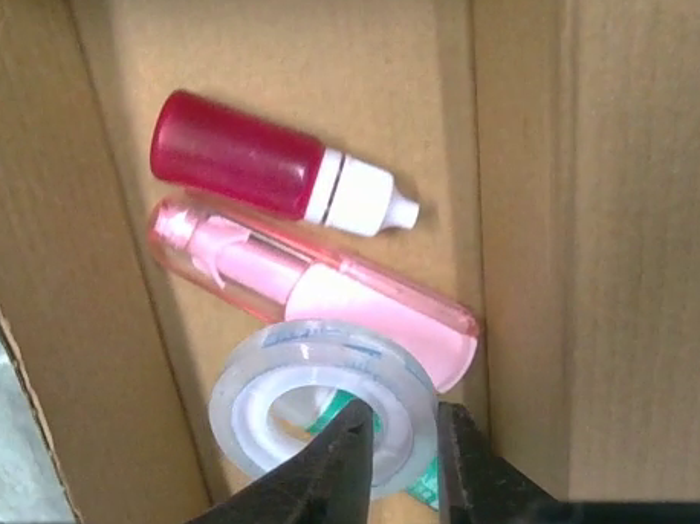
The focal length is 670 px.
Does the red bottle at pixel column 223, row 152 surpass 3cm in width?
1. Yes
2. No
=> 2.
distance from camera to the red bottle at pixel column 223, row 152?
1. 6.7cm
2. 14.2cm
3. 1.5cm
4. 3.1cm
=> 2.
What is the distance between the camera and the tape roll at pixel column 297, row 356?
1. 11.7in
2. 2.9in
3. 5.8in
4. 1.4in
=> 3.
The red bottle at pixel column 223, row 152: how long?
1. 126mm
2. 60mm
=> 2.
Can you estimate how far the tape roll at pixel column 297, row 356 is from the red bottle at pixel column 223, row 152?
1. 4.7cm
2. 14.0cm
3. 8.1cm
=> 1.
